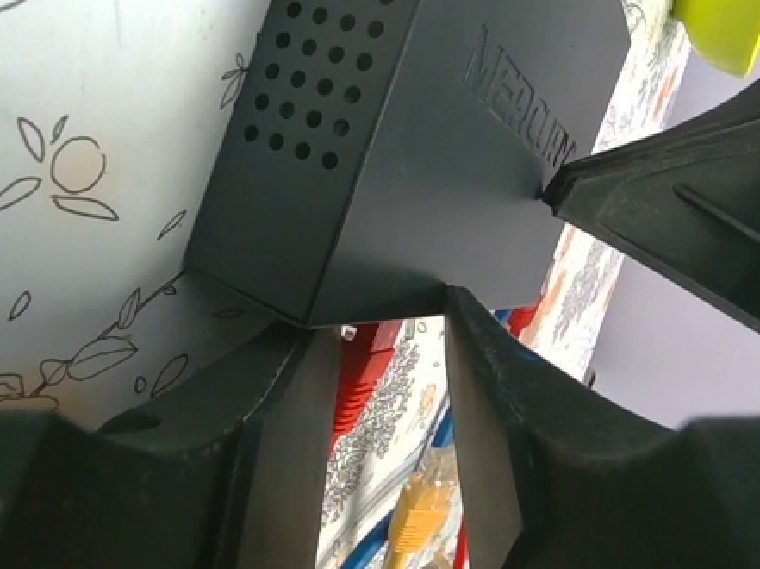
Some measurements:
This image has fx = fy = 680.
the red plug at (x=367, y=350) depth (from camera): 148 millimetres.
